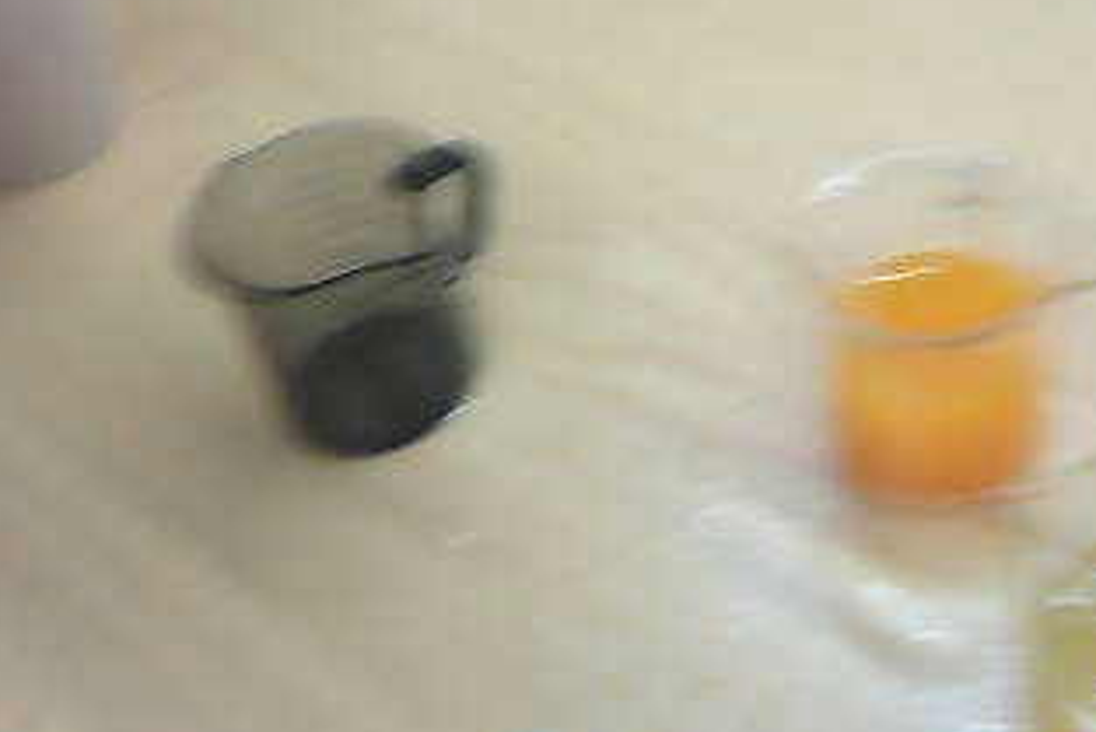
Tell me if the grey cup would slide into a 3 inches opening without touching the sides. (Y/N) Y
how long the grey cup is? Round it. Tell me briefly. Best guess, 3 inches.
